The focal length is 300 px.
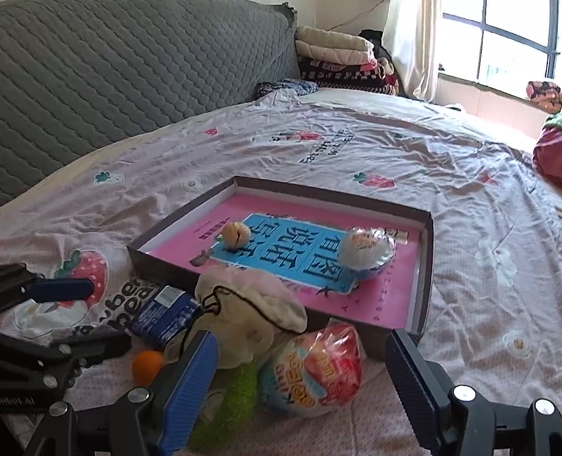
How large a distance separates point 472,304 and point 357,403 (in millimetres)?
168

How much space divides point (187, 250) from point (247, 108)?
737mm

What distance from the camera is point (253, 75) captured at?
1.368 meters

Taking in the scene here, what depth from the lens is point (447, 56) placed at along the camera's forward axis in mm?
2518

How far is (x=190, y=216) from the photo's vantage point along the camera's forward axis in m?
0.393

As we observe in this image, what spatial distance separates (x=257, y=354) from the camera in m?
0.170

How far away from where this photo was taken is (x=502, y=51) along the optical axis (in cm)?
217.3

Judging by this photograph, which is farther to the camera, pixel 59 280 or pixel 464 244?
pixel 464 244

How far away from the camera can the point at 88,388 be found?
187 mm

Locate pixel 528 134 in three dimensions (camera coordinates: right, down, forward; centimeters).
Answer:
(229.8, -97.3, 200.4)

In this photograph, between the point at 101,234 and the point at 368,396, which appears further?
the point at 101,234

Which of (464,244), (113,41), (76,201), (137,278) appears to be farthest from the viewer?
(113,41)

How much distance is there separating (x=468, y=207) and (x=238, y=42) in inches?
50.26

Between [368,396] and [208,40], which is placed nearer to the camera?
[368,396]

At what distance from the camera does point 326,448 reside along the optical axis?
0.509 ft

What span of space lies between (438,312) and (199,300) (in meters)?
0.215

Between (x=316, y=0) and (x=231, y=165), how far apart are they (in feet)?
8.971

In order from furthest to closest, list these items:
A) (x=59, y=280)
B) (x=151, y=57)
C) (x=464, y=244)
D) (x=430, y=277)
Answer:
(x=151, y=57)
(x=464, y=244)
(x=430, y=277)
(x=59, y=280)

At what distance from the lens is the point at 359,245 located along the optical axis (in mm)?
258

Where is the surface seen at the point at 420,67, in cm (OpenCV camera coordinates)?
(116.4, -142.6, 211.5)

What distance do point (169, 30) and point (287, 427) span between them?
3.907 ft

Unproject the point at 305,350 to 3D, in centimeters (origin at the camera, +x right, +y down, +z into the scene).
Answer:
(1.4, 7.4, 17.0)

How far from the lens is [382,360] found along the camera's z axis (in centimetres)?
20.7
